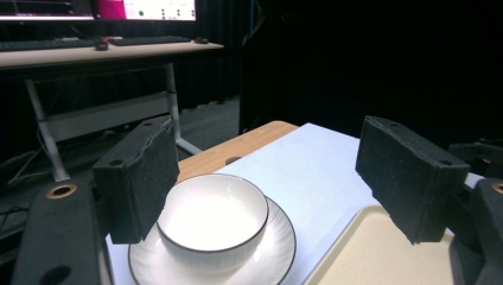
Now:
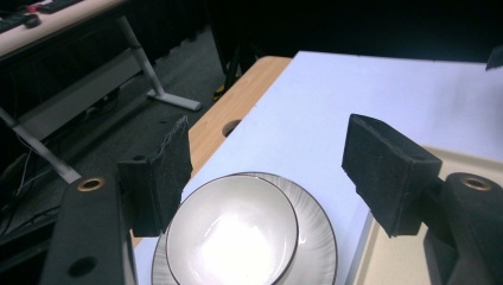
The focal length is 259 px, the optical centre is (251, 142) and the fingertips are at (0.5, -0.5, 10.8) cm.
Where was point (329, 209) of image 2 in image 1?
[297, 234]
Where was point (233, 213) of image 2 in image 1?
[212, 205]
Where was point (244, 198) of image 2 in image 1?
[227, 195]
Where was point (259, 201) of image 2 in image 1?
[238, 199]
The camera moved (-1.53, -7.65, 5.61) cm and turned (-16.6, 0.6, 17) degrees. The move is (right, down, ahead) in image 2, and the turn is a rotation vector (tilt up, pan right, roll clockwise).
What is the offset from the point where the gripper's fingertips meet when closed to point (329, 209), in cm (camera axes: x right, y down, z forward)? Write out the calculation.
In image 1: (297, 234)
Lens distortion: small
Corrected for the turn = (297, 234) rotated by (16.6, -0.6, -17) degrees = (305, 140)
Shift in y = 140 − 209 = -69 px
Pixels from centre = 140 − 142 = -2 px
Depth = (focal length × move down − pixels from centre × move ahead) / shift = (259 × (-7.65) − (-2) × 5.61) / (-69) = (-1981.35 − (-11.22)) / (-69) = -1970.13 / (-69) = 28.6 cm
Right of the camera = (x − centre x) × depth / focal length = (329 − 251) × 28.6 / 259 = 8.6 cm
Down from the camera = (y − centre y) × depth / focal length = (209 − 142) × 28.6 / 259 = 7.4 cm
From the fingertips = (right, down, depth) − fingertips = (8.6, 7.4, 28.6) − (0.5, -0.5, 10.8) = (8.1, 7.9, 17.8) cm
Between the fingers? no
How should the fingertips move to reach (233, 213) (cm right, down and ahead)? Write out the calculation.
In image 1: (212, 205)
Lens distortion: small
Corrected for the turn = (212, 205) rotated by (16.6, -0.6, -17) degrees = (219, 139)
Shift in y = 139 − 213 = -74 px
Pixels from centre = 139 − 142 = -3 px
Depth = (focal length × move down − pixels from centre × move ahead) / shift = (259 × (-7.65) − (-3) × 5.61) / (-74) = (-1981.35 − (-16.83)) / (-74) = -1964.52 / (-74) = 26.5 cm
Right of the camera = (x − centre x) × depth / focal length = (233 − 251) × 26.5 / 259 = -1.8 cm
Down from the camera = (y − centre y) × depth / focal length = (213 − 142) × 26.5 / 259 = 7.3 cm
From the fingertips = (right, down, depth) − fingertips = (-1.8, 7.3, 26.5) − (0.5, -0.5, 10.8) = (-2.3, 7.8, 15.7) cm
Between the fingers? no
